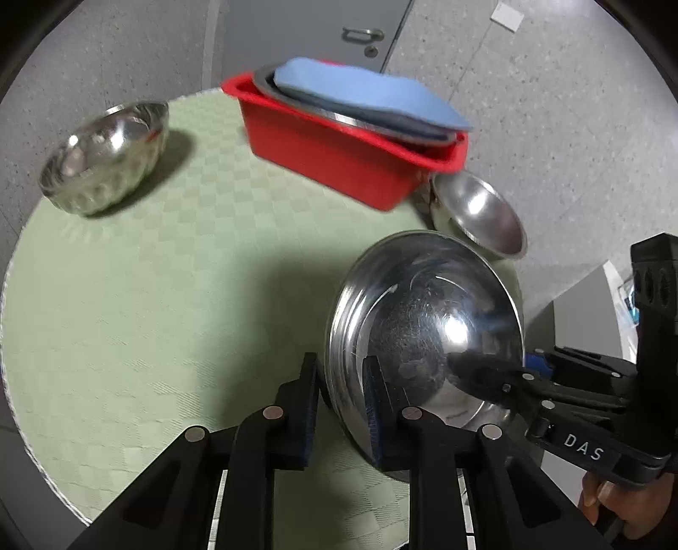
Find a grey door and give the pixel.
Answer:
(313, 30)

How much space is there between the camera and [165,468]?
0.147ft

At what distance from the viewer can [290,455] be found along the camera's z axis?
0.196ft

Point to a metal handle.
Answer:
(377, 34)

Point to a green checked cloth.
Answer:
[169,296]

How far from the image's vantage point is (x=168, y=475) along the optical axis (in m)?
0.044
